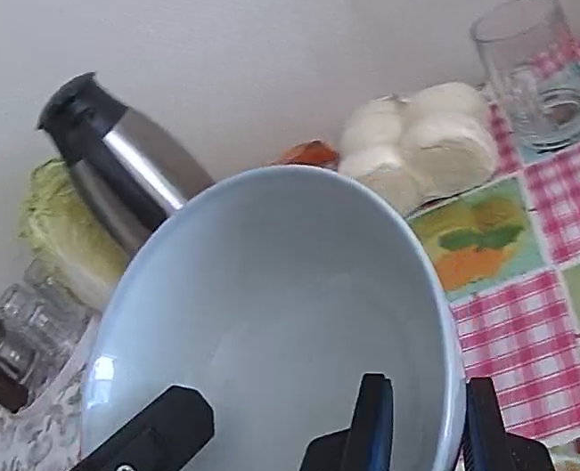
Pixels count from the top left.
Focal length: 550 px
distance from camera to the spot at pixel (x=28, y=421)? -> Around 71.3cm
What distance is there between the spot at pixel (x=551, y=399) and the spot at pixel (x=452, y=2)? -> Around 45.1cm
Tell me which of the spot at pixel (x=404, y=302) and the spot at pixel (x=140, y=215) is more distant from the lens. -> The spot at pixel (x=140, y=215)
